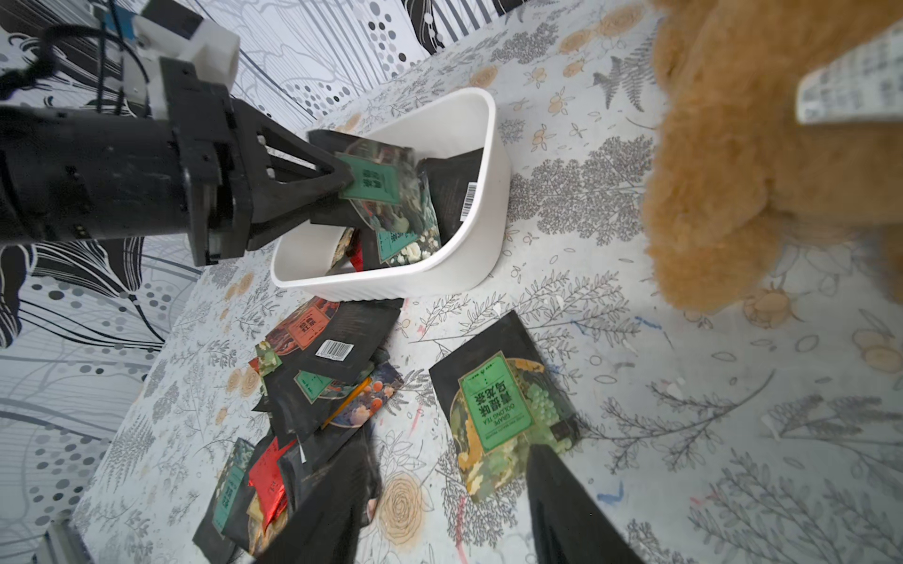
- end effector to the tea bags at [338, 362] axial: 14.7 cm
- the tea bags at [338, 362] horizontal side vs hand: Left
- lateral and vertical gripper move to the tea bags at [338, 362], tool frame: Left 9.3 cm, down 8.7 cm
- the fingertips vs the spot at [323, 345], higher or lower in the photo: Lower
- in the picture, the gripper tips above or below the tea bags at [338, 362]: Below
